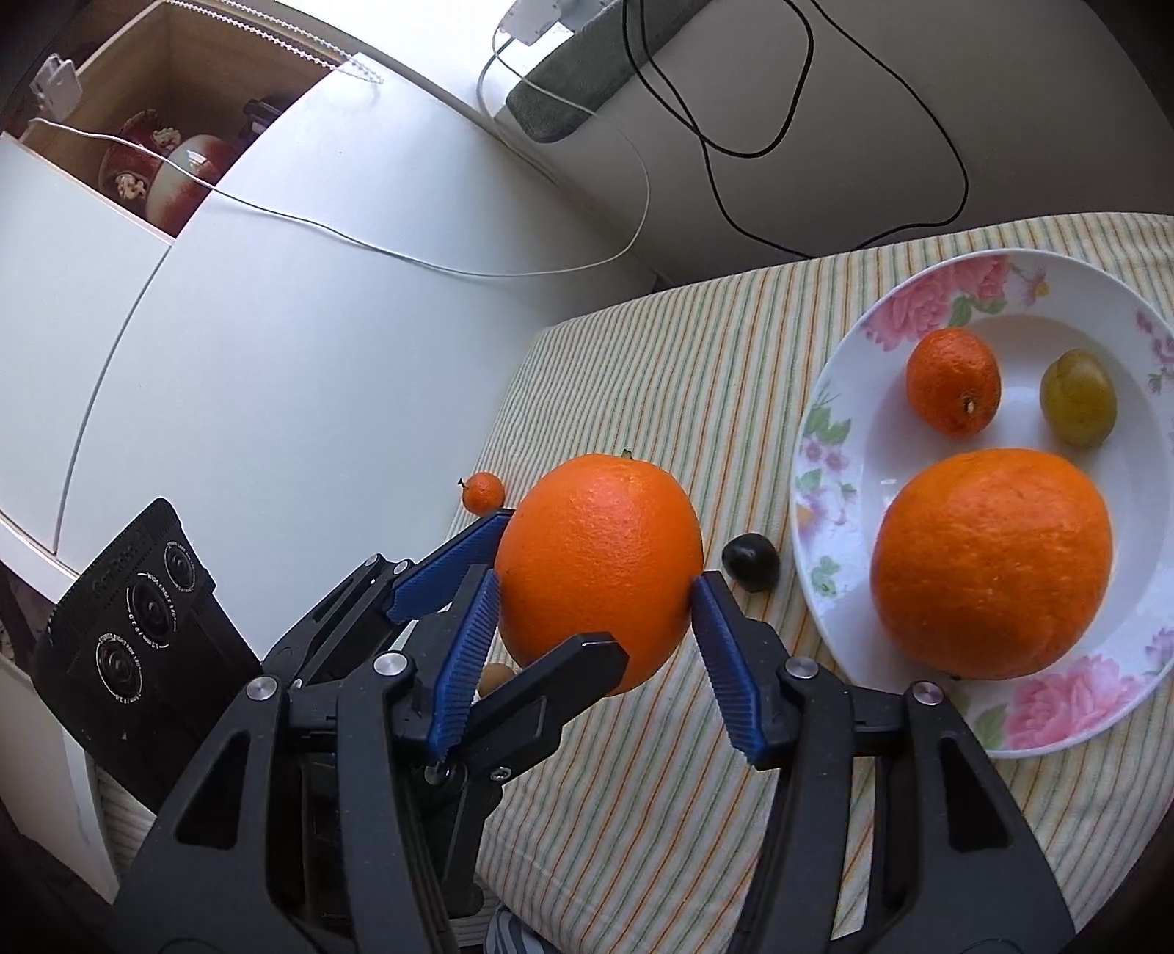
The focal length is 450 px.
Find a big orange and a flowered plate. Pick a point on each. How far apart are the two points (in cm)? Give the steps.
Big orange: pixel (601, 548), depth ≈ 11.0 cm
Flowered plate: pixel (837, 455), depth ≈ 15.3 cm
Difference in the image plane ≈ 9.4 cm
Depth difference = 15.3 − 11.0 = 4.3 cm
Distance = √(difference in the image plane² + depth difference²) = √(9.4² + 4.3²) = 10.3 cm
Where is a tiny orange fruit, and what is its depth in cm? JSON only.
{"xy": [952, 369], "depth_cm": 11.2}
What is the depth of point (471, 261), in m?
0.431
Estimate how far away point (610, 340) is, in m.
0.355
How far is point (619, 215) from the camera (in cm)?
49.3
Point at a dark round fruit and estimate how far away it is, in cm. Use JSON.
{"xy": [748, 558], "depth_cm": 17.0}
